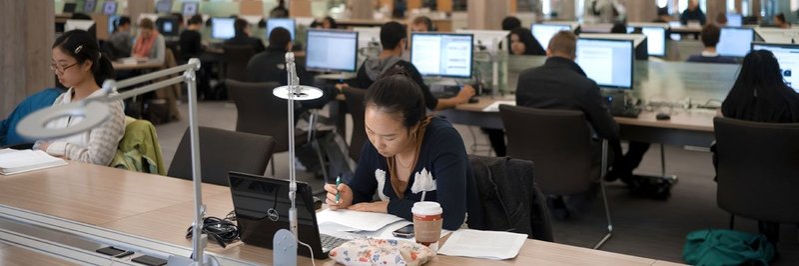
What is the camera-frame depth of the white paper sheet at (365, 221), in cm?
266.2
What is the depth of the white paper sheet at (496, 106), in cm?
556.6
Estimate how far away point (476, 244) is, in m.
2.420
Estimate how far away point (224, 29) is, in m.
12.922
